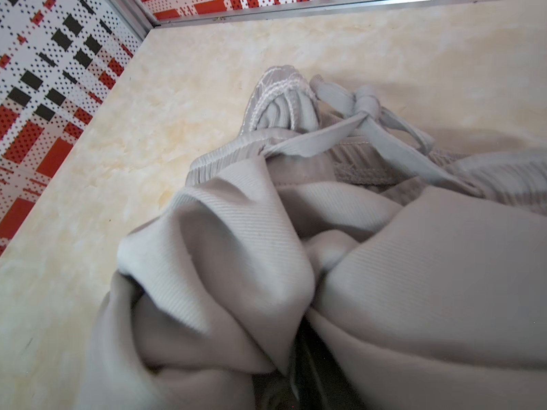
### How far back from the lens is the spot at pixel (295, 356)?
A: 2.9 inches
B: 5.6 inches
A

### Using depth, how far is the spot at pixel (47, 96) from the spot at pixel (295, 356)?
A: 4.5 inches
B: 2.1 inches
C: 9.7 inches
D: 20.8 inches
D

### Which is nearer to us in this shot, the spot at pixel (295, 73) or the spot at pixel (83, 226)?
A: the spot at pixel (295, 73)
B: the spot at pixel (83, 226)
A

